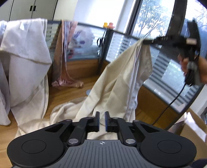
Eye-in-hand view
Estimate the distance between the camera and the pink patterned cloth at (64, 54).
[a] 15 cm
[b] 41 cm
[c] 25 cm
b
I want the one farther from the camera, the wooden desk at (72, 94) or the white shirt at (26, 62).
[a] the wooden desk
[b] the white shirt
a
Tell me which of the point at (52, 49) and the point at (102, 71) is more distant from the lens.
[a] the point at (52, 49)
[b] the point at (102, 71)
b
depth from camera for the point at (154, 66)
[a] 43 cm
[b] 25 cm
a
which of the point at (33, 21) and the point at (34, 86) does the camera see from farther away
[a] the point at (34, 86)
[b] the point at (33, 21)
a
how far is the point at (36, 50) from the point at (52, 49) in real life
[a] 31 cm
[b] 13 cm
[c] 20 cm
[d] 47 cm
b
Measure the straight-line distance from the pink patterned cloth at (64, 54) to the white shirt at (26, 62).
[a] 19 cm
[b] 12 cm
a
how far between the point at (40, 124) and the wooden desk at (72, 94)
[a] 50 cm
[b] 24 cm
b
